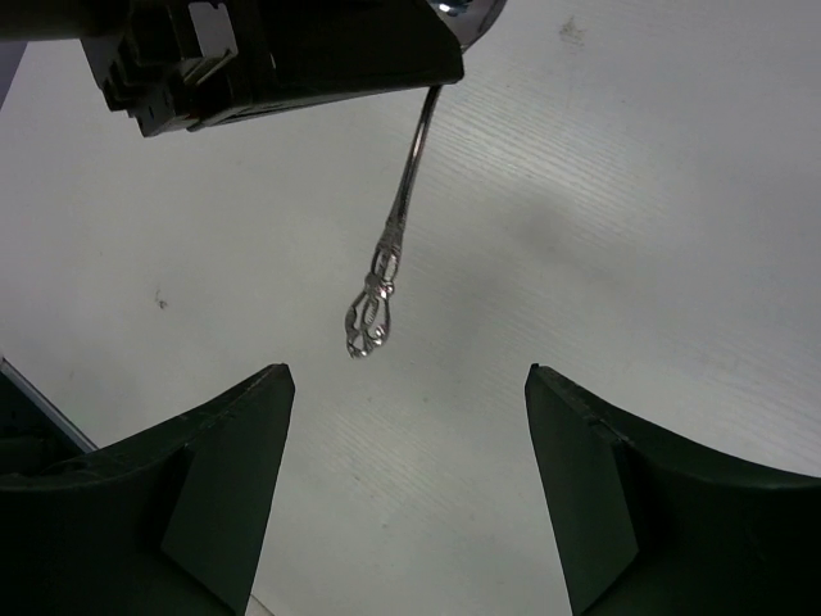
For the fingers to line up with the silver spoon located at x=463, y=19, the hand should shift 1.8 cm to the right.
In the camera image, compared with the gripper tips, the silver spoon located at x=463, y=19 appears higher.
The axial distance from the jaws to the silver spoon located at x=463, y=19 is 9.4 cm.
